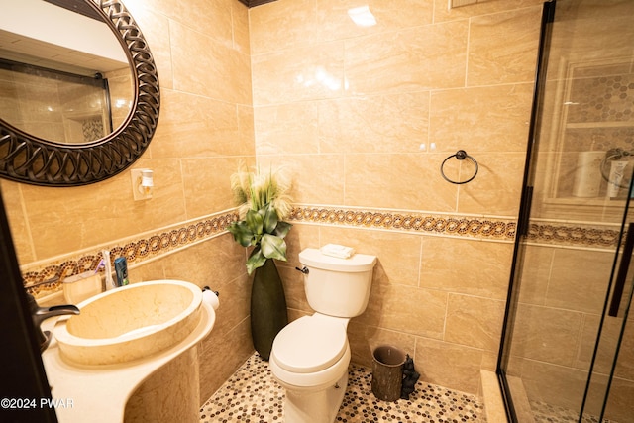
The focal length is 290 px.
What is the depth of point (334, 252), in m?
1.753
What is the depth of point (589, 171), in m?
1.145
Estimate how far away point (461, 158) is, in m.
1.509
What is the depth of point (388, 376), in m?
1.677
